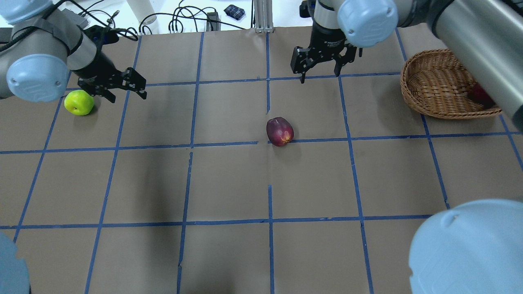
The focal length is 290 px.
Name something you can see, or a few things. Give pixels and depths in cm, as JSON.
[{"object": "aluminium frame post", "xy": [263, 17], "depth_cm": 100.0}]
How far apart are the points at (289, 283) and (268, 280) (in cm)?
5.4
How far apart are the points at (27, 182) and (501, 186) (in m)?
1.388
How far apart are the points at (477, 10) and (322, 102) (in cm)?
58.2
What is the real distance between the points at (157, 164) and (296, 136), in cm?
43.4
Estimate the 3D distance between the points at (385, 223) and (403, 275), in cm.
12.8
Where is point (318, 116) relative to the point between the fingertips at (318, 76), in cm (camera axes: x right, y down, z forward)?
3.7, 8.1, 18.6
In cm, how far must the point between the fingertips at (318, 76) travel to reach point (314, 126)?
20.8
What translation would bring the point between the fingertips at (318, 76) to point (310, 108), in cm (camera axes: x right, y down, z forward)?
1.2, 5.4, 20.3
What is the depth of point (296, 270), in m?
0.727
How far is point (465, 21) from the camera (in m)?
0.364
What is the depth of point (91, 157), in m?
0.902
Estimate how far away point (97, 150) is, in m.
0.903
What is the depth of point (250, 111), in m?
0.936
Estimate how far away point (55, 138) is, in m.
0.936
